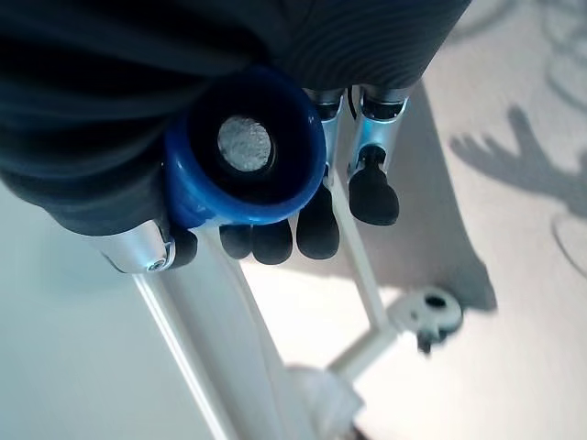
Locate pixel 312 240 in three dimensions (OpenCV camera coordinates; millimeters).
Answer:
(14, 3, 123)

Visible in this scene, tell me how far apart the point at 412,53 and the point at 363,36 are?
0.018m

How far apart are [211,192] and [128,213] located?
0.081 ft

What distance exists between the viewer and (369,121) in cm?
12.3

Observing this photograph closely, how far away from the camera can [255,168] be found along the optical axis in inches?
2.72

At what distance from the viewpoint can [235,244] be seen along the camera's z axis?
0.406 feet

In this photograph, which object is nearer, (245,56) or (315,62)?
(245,56)

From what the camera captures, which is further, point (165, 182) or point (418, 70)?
point (418, 70)

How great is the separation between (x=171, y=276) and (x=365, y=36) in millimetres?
191

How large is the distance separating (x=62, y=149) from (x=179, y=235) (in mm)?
45

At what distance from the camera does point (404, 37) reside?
2.82 inches

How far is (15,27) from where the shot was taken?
0.114ft

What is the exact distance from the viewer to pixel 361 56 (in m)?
0.077

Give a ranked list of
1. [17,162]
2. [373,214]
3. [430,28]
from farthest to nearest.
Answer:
[373,214] > [430,28] > [17,162]

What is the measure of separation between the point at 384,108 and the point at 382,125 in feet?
0.034

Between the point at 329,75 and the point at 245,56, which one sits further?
the point at 329,75

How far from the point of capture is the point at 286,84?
66 mm

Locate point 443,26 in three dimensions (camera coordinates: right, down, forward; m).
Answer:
(0.041, -0.052, 0.072)

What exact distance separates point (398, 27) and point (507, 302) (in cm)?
51.3

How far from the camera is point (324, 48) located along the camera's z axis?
0.071 metres

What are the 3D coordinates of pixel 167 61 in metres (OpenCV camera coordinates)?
(-0.018, -0.028, 0.048)

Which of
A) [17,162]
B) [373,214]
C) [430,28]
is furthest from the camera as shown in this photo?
[373,214]

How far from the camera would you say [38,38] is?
39mm
